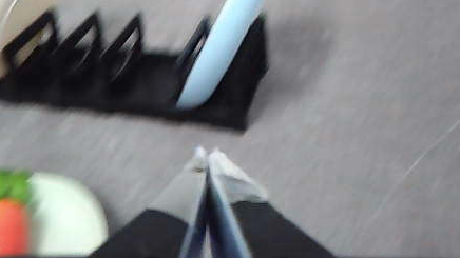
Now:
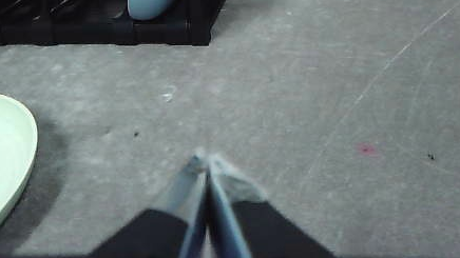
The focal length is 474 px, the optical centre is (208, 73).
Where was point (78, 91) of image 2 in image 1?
[133, 172]
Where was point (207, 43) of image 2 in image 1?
[245, 130]
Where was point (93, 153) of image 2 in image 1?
hidden
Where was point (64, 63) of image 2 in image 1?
[119, 140]
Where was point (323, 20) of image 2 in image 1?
[350, 115]
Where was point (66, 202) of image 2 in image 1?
out of view
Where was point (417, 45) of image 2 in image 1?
[432, 158]
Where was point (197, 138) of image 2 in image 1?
hidden
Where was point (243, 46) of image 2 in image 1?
[277, 138]
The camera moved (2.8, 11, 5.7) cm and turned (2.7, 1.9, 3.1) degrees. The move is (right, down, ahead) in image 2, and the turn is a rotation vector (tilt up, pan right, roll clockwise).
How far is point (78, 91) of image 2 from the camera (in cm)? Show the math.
Same point in image 1: (133, 172)
Lens distortion: small
Without the rotation = (133, 172) rotated by (-2.7, -1.9, -3.1) degrees = (122, 201)
Disparity in y = 201 - 91 = 110 px
Pixels from centre = 201 - 73 = 128 px
Depth = (focal length * move down - pixels from centre * move ahead) / disparity = (474 * 11 - 128 * 5.7) / 110 = (5214 - 729.6) / 110 = 4484.4 / 110 = 40.8 cm
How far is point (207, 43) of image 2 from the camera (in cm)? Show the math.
Same point in image 1: (245, 130)
Lens distortion: small
Without the rotation = (245, 130) rotated by (-2.7, -1.9, -3.1) degrees = (233, 151)
Disparity in y = 151 - 43 = 108 px
Pixels from centre = 151 - 73 = 78 px
Depth = (focal length * move down - pixels from centre * move ahead) / disparity = (474 * 11 - 78 * 5.7) / 108 = (5214 - 444.6) / 108 = 4769.4 / 108 = 44.2 cm
